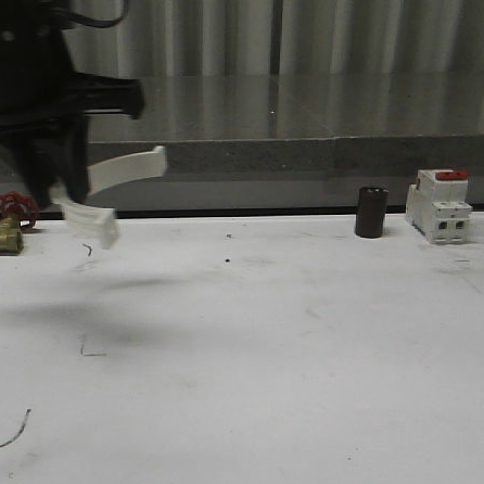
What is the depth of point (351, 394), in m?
0.36
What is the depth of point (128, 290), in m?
0.50
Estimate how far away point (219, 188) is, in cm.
65.6
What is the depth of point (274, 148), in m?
0.62
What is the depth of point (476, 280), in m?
0.50
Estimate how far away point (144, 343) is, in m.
0.42
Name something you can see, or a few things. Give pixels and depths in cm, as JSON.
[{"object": "brass valve red handwheel", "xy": [14, 213], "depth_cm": 59.8}, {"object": "dark brown pipe coupling", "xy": [372, 201], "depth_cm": 57.4}]
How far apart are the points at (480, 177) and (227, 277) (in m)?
0.36
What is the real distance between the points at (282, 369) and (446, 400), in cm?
10.8
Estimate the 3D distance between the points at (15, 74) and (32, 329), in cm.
20.5
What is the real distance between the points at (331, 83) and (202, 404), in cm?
104.4
